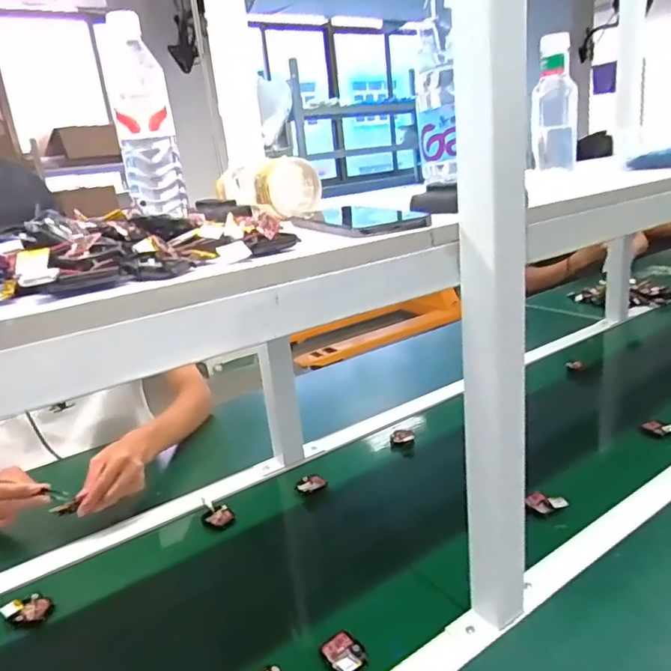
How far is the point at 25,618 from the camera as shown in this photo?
650 mm

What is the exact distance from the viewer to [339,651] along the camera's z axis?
22.14 inches

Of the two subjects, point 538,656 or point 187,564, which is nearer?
point 538,656

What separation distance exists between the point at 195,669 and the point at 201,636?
38mm

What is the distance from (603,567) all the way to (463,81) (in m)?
0.524

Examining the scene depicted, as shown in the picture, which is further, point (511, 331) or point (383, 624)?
point (383, 624)

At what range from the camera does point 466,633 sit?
1.862ft

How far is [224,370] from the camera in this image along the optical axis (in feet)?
9.226

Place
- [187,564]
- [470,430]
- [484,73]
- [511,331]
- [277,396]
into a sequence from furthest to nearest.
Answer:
[277,396], [187,564], [470,430], [511,331], [484,73]

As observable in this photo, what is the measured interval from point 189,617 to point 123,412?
449 mm

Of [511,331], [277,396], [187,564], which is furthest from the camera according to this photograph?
[277,396]

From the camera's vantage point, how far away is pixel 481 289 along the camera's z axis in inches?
18.87

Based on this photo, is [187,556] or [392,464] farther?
[392,464]

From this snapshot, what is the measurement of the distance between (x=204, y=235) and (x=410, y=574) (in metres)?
0.516

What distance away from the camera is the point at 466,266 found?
19.13 inches

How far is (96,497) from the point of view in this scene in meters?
0.773

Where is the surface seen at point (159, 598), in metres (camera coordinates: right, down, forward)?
(-0.236, 0.353, 0.756)

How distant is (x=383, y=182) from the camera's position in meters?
2.520

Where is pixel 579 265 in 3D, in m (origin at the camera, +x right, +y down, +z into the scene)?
(0.715, -0.205, 1.652)

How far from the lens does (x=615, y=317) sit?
1.291m

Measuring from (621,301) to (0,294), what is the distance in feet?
4.247

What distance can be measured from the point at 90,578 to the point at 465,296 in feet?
1.974

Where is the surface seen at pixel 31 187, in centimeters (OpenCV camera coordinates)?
(-44.6, -21.7, 82.7)
